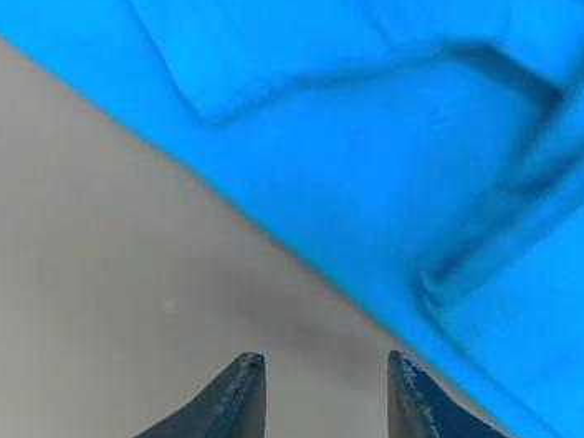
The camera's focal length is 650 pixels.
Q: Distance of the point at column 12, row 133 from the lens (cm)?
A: 19.2 centimeters
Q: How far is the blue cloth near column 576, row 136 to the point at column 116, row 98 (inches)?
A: 4.4 inches
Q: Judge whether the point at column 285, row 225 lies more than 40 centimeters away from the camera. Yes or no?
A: no
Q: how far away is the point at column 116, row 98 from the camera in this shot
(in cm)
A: 17.2 centimeters
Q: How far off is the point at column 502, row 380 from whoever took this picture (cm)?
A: 14.9 centimeters
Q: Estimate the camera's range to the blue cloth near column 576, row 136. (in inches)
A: 5.5 inches
